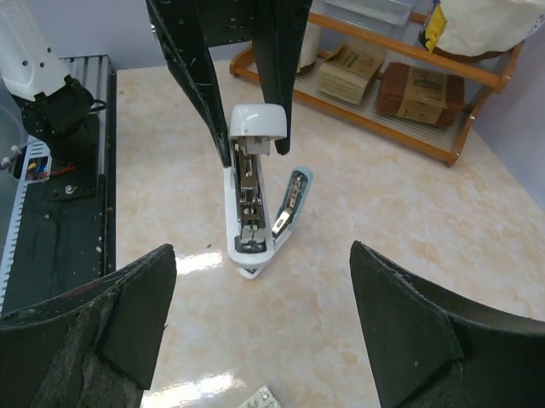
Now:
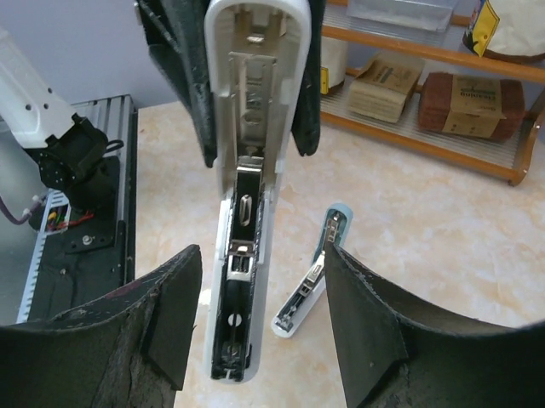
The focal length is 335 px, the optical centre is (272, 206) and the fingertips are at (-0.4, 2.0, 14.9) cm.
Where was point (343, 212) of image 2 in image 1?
[305, 174]
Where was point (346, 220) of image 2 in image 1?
[307, 181]
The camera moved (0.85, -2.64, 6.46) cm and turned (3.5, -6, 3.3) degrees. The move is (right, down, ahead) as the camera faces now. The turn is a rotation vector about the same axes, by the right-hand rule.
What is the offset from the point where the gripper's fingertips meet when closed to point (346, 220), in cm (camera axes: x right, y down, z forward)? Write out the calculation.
Match in image 1: (307, 181)
Lens distortion: small
With the camera's turn undone = (307, 181) rotated by (-3.5, 6, -3.3) degrees = (342, 198)
Parallax in y = 198 - 220 = -22 px
Pixels from centre = 198 - 206 = -8 px
Depth = (focal length * move down - pixels from centre * move ahead) / parallax = (335 * (-2.64) - (-8) * 6.46) / (-22) = (-884.4 - (-51.68)) / (-22) = -832.72 / (-22) = 37.9 cm
Right of the camera = (x - centre x) * depth / focal length = (346 - 272) * 37.9 / 335 = 8.4 cm
Down from the camera = (y - centre y) * depth / focal length = (220 - 206) * 37.9 / 335 = 1.6 cm
Offset = (right, down, depth) - fingertips = (8.4, 1.6, 37.9) - (-0.4, 2.0, 14.9) = (8.8, -0.4, 23.0) cm
Between the fingers? no
